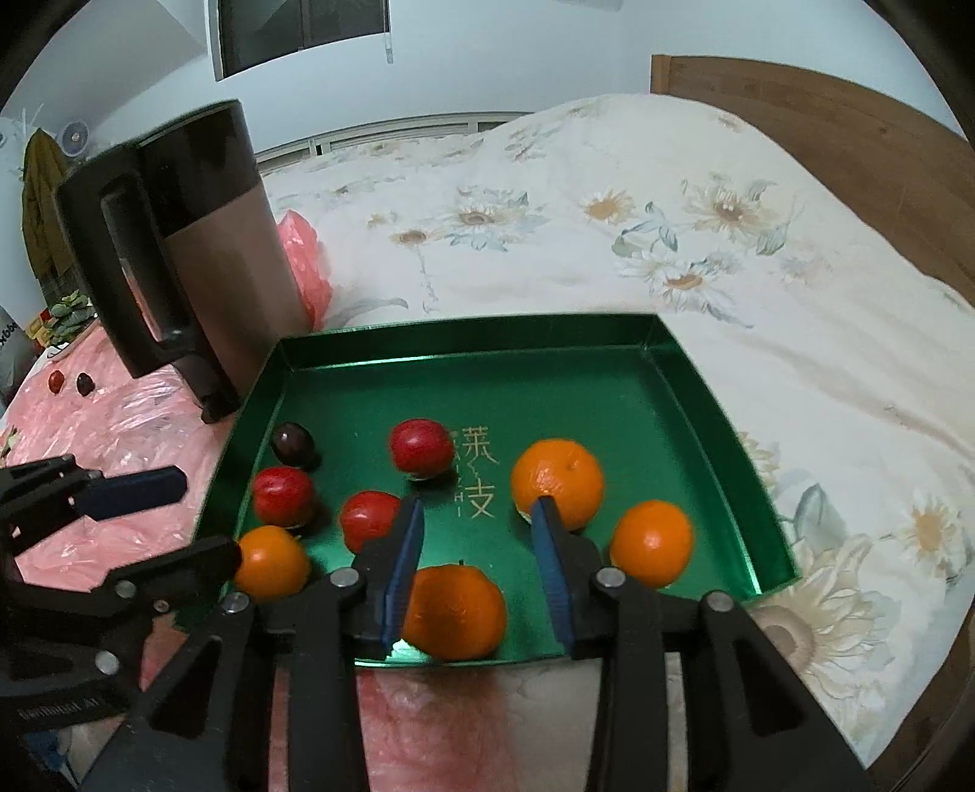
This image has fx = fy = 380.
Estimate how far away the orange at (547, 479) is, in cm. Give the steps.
Actual size ~ 4.4 cm
Opposite edges: (512, 470), (603, 494)
Size in pixels = sqrt((603 - 512)**2 + (494 - 470)**2) = 94 px
Depth = focal length * actual size / size in pixels = 380 * 4.4 / 94 = 17.8 cm
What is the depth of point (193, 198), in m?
0.159
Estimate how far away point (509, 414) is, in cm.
23.7
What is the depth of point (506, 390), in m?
0.252
